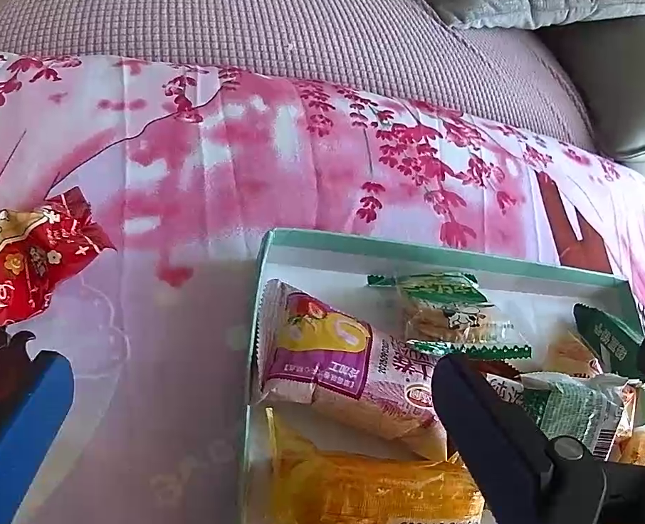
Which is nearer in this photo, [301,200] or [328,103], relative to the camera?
[301,200]

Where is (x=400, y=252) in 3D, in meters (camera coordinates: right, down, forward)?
(0.041, -0.005, 0.226)

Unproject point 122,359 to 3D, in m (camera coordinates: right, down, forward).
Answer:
(-0.088, 0.045, 0.178)

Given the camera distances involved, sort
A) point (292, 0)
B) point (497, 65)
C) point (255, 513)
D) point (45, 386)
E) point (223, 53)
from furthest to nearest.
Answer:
point (497, 65)
point (292, 0)
point (223, 53)
point (255, 513)
point (45, 386)

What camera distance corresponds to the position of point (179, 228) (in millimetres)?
218

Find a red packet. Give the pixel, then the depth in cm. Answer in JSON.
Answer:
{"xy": [17, 270], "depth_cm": 14.8}

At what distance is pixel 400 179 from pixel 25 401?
251 mm

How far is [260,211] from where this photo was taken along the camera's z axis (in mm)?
237

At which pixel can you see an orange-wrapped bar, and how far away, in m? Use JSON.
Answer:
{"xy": [366, 512], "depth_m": 0.122}

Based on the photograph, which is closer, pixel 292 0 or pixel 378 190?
pixel 378 190

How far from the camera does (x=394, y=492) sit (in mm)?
129

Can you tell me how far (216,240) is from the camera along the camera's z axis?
0.727 ft

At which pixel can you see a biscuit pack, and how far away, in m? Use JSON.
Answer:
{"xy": [448, 313], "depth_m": 0.187}

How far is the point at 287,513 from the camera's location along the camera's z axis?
0.126m

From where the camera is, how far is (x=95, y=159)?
218mm

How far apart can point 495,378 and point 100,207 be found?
0.730ft

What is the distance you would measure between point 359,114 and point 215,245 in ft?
0.496

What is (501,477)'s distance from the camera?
7.8 cm

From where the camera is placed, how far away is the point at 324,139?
0.906 feet

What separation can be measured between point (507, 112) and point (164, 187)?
0.336 m

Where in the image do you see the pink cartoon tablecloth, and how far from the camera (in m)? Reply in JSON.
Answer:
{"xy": [145, 384], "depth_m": 0.177}

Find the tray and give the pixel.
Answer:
(437, 245)
